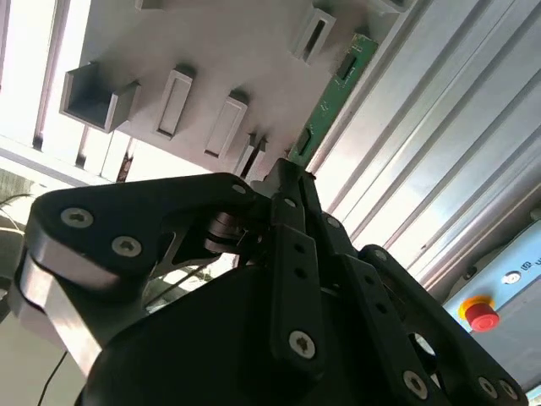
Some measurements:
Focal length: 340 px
For the spot at pixel (151, 269) versus the spot at pixel (356, 189), the deeper object is the spot at pixel (356, 189).
Seen from the camera, the spot at pixel (467, 237) lies at a depth of 14.0 inches.
The red stop button at (482, 315) has a depth from the camera of 13.2 inches.
